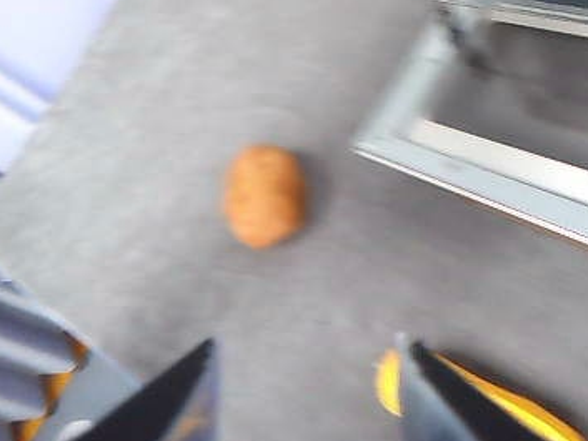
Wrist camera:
The potato at [265, 195] sits 44 cm from the gripper's fingertips.
